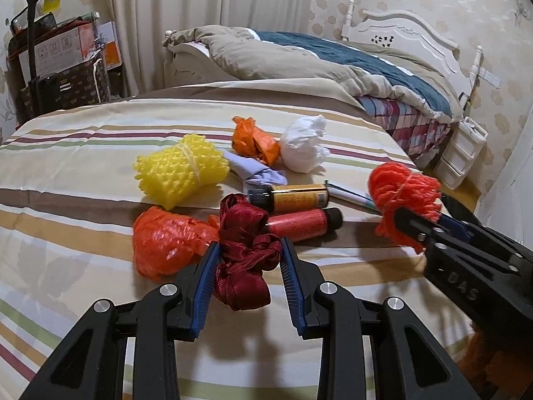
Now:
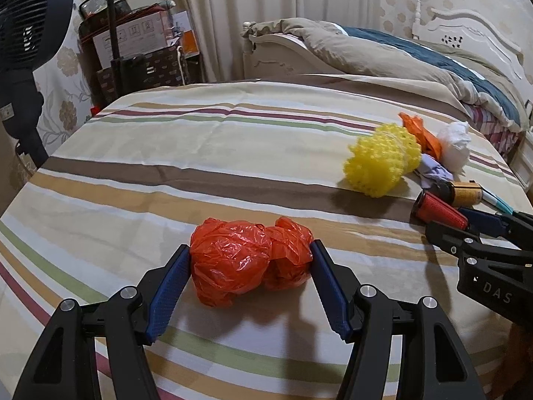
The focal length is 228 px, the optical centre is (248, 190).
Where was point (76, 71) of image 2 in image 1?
[3, 90]
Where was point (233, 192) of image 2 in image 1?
[65, 211]
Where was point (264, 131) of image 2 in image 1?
[107, 152]
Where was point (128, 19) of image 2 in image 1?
[49, 36]
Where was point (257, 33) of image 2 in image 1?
[175, 42]
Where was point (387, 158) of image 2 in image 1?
[160, 172]
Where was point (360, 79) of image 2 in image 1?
[229, 85]
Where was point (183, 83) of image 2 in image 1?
[97, 98]
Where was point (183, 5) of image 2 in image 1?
[110, 15]
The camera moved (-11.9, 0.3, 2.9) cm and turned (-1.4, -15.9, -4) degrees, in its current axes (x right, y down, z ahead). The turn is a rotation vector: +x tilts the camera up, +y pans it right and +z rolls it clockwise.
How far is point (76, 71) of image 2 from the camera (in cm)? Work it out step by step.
Same point in image 1: (3, 90)
Lens distortion: too large to triangulate
Depth ≈ 68.7 cm
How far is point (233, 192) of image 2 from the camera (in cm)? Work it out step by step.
Same point in image 1: (65, 211)
Lens distortion: too large to triangulate
Depth ≈ 19.1 cm
